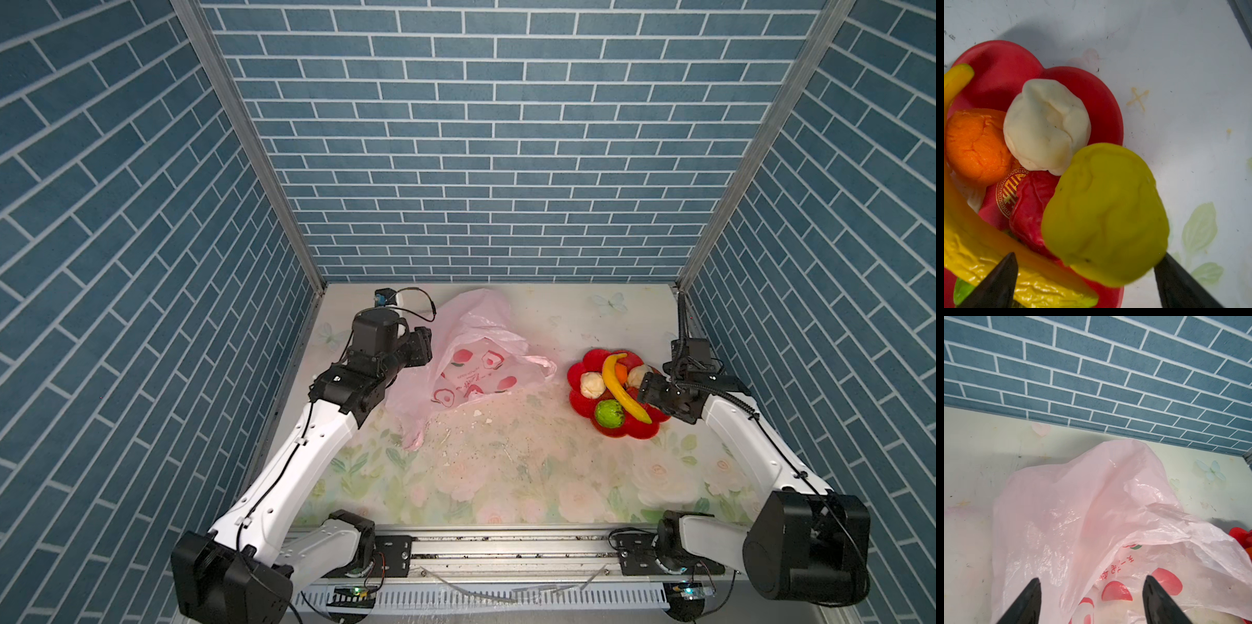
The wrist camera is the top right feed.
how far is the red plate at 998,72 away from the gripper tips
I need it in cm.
Approx. 15.9 cm.
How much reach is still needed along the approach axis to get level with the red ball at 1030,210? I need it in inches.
Approx. 1.6 in.
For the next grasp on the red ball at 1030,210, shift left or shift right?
Left.
